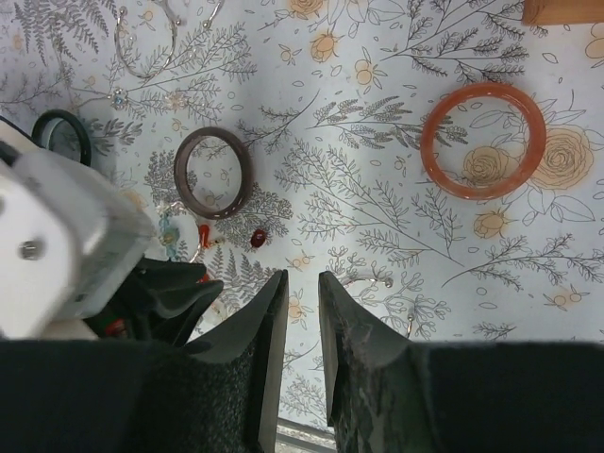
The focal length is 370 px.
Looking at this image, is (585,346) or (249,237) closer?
(585,346)

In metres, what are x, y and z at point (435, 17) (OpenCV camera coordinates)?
(0.086, -0.141, 0.241)

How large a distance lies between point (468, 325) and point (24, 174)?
0.27 m

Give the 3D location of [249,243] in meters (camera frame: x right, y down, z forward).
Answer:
(-0.048, 0.011, 0.321)

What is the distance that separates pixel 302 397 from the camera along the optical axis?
329 mm

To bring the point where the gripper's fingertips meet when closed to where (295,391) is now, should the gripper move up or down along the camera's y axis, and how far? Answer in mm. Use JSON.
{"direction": "down", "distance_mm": 125}

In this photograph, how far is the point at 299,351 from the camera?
0.32m

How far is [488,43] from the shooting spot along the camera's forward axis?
0.23 meters

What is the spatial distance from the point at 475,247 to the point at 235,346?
0.23 m

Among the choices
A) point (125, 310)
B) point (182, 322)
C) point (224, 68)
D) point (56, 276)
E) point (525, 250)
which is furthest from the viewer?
point (224, 68)

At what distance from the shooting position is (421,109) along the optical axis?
0.833ft

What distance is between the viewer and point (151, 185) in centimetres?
34.8

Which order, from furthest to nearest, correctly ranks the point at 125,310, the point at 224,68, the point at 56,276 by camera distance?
1. the point at 224,68
2. the point at 125,310
3. the point at 56,276

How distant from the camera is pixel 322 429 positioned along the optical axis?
1.076 ft

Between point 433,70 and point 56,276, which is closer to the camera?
point 56,276

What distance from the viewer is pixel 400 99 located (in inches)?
10.14

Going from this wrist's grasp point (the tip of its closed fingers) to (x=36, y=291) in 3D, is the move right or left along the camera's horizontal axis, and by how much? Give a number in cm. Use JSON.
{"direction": "left", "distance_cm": 7.2}

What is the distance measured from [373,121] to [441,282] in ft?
0.42

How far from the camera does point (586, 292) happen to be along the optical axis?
0.24m

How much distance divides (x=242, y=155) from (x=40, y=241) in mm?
207

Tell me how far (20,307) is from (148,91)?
11.08 inches

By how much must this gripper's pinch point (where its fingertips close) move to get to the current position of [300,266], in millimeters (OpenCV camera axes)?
(-3, 11, 158)

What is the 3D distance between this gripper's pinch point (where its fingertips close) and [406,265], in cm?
14.8

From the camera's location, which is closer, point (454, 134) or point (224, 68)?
point (454, 134)

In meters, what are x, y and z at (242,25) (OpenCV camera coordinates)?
(-0.050, -0.162, 0.289)

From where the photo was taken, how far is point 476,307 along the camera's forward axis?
0.26 m

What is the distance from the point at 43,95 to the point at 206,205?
222 millimetres
